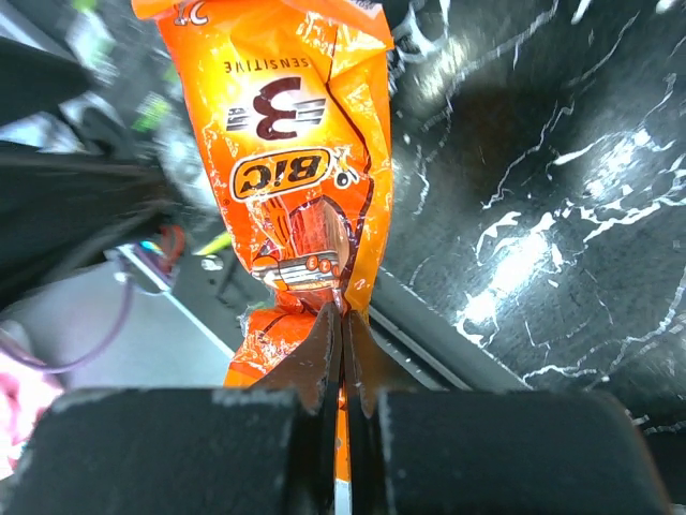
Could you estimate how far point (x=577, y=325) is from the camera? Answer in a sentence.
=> The depth is 0.243 m.
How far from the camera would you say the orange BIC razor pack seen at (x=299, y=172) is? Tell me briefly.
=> Depth: 0.125 m.
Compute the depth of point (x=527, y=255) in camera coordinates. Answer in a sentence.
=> Its depth is about 0.244 m.
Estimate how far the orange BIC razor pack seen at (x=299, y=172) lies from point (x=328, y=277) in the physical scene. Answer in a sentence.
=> It's about 0.034 m.
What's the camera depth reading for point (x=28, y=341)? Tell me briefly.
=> Depth: 0.561 m.
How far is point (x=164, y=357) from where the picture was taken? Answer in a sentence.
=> Its depth is about 0.435 m.
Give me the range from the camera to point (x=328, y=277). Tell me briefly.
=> Roughly 0.133 m from the viewpoint.
